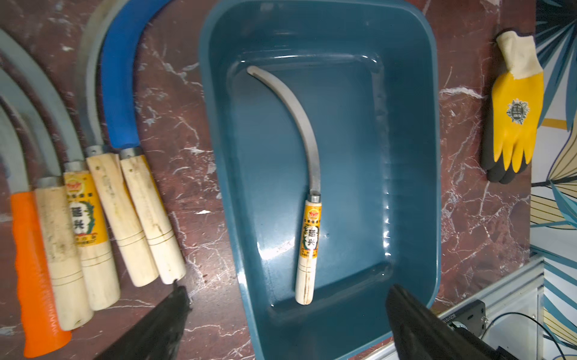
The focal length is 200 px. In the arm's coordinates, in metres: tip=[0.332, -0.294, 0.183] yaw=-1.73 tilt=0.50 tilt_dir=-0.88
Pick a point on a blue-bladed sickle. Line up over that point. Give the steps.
Blue-bladed sickle: at (133, 18)
Where the gripper would land: (244, 212)
Error right in the image ≈ -0.100 m
Error up in the image ≈ 0.187 m
Image right, in the arm's axes = (cos(yaw), sin(yaw)) = (cos(-1.73), sin(-1.73)) = (-0.159, -0.987)
Image up, in the arm's axes = (-sin(yaw), cos(yaw)) = (0.987, -0.159)
Move = error right × image right + error up × image up = -0.100 × (-0.159, -0.987) + 0.187 × (0.987, -0.159) = (0.200, 0.069) m
Target = tip + move = (0.332, -0.294) + (0.200, 0.069) = (0.532, -0.225) m
Length of the move = √(0.200² + 0.069²) = 0.212 m
Lined up to begin with (within 0.02 m)? 0.212 ≥ 0.02, so no
